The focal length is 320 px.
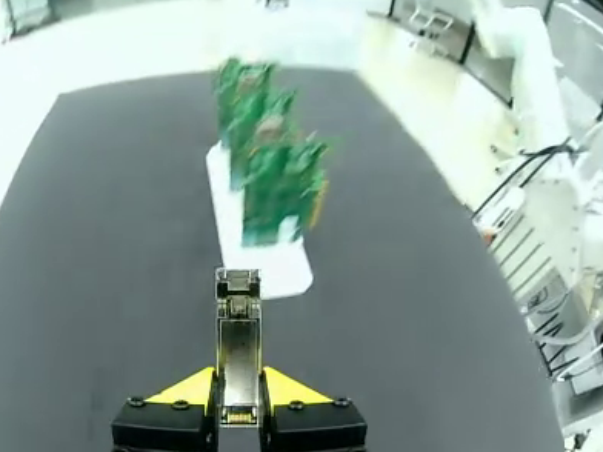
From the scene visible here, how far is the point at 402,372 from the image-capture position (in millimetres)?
282

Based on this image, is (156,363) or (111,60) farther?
(111,60)

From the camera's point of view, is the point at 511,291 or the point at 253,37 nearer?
the point at 511,291

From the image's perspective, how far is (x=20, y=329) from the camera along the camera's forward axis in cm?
22.4

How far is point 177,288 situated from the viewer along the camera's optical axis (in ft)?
0.98

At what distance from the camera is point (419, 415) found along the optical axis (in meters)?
0.25

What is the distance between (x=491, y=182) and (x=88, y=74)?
3400 millimetres

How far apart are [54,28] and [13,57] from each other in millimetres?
1073

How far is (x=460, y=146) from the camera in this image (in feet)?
7.52

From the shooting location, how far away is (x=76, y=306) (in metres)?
0.26

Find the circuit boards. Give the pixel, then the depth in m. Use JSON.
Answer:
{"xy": [266, 160], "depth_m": 0.225}

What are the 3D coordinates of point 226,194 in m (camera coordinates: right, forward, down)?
(-0.091, 0.390, -0.039)

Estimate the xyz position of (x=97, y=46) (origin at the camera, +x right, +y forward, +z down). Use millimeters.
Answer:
(-2136, 2666, -2073)

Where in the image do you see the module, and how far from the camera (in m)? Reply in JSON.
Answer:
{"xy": [240, 339], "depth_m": 0.114}

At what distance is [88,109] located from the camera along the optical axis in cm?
49.3

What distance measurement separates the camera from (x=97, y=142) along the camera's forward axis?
430 millimetres

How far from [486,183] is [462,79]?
2.51 meters

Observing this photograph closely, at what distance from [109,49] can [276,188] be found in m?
3.55
